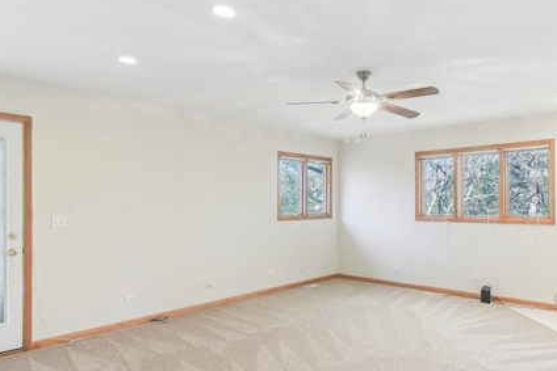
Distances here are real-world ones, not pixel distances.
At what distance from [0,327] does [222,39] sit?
3421 millimetres

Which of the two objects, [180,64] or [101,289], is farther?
[101,289]

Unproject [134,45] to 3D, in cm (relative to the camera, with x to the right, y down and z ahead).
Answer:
(-106, -105, 327)

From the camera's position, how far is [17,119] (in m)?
4.27

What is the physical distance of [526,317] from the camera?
4.53 m

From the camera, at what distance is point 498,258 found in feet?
17.7

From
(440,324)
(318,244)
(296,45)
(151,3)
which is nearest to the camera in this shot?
(151,3)

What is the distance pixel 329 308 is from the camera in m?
5.30

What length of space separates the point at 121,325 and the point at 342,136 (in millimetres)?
4474

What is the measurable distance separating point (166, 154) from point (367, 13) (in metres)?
3.44

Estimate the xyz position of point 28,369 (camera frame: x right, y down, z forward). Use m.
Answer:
(-2.13, 1.60, 3.69)

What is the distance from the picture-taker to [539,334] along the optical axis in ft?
12.8

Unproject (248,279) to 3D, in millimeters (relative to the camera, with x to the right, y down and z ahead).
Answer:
(-419, 1439, 6091)

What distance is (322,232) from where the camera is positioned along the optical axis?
23.9ft

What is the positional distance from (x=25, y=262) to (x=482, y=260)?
18.5 ft

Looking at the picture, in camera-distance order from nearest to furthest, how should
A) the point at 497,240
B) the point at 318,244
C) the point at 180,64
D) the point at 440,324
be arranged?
1. the point at 180,64
2. the point at 440,324
3. the point at 497,240
4. the point at 318,244

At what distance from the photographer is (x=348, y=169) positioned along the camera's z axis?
7382mm

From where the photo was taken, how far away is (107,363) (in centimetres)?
371

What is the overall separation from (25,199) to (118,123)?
4.07ft

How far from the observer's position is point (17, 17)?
9.49ft

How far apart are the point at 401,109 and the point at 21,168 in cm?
369

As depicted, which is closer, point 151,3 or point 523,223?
point 151,3
